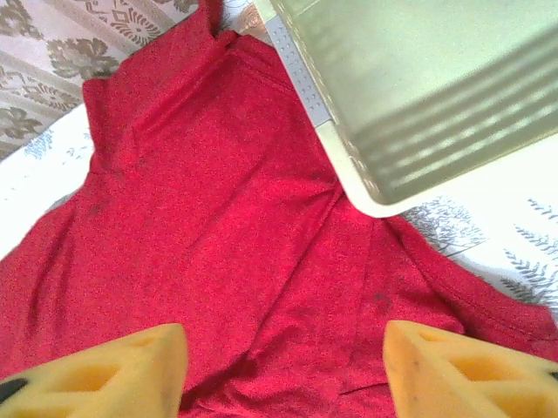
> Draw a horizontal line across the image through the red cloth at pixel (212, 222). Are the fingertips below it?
yes
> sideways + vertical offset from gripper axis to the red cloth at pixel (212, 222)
left by 64 mm and down by 73 mm
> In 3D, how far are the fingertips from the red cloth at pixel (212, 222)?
233 mm
